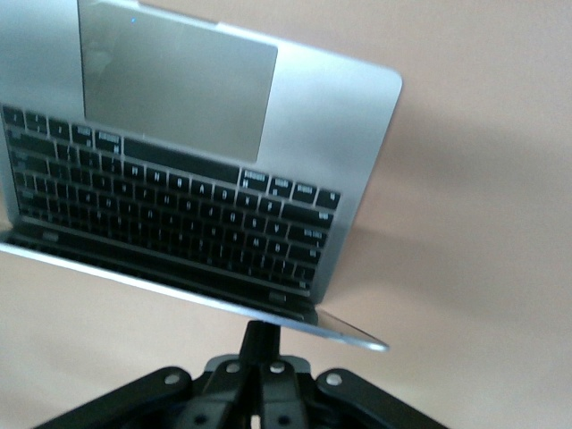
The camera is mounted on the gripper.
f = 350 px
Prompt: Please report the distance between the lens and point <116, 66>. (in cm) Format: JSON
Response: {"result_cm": 24.3}

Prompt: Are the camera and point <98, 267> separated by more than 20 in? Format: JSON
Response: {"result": false}

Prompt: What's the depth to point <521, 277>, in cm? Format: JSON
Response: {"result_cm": 29.3}

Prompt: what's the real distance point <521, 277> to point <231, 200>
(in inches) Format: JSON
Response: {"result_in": 10.0}

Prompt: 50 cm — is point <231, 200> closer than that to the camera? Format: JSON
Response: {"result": true}

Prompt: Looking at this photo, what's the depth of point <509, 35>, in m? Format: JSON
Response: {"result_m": 0.215}

